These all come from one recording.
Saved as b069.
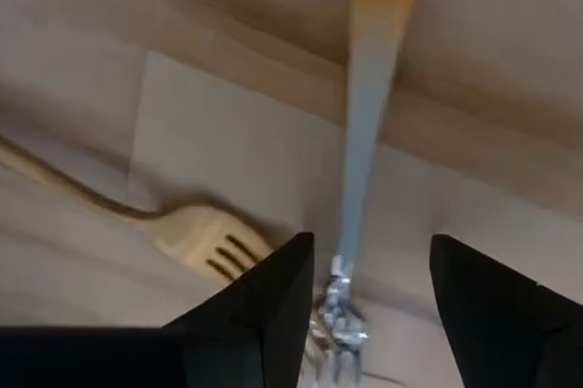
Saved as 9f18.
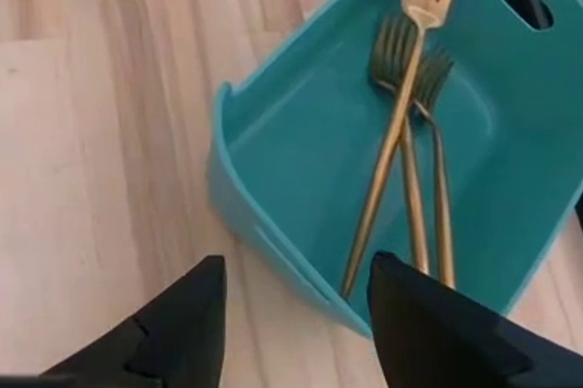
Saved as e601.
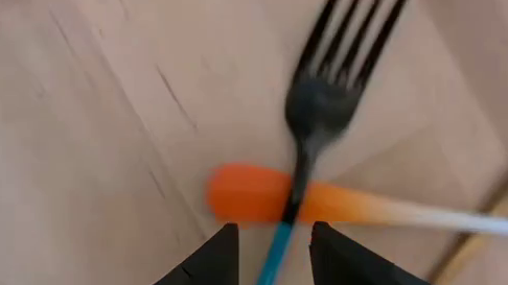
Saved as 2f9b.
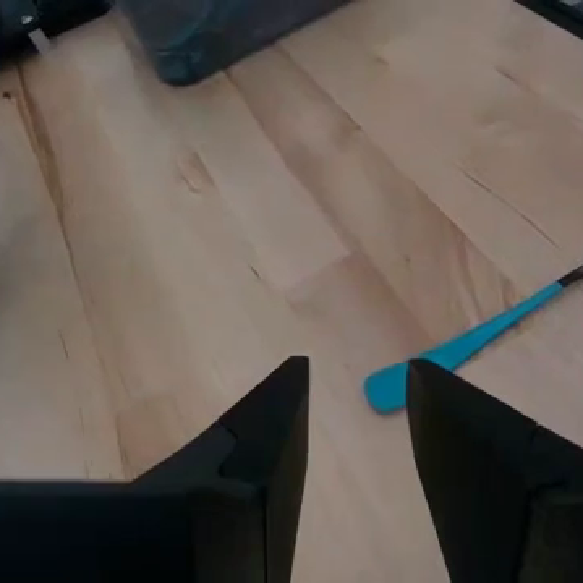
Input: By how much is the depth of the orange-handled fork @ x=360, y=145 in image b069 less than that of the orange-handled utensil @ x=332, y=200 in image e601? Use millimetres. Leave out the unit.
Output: 26
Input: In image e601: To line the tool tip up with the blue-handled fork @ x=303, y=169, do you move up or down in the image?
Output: up
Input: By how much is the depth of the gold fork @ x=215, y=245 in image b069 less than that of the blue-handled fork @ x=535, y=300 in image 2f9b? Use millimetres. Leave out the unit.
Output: 113
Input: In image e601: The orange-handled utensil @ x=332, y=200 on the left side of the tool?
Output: No.
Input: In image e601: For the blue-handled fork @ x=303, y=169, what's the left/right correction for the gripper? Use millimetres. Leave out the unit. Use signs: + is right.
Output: +10
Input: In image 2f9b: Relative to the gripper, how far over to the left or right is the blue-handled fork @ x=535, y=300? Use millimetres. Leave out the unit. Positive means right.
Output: +83
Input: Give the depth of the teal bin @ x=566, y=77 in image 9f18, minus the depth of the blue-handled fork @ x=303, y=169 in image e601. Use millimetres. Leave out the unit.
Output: 146
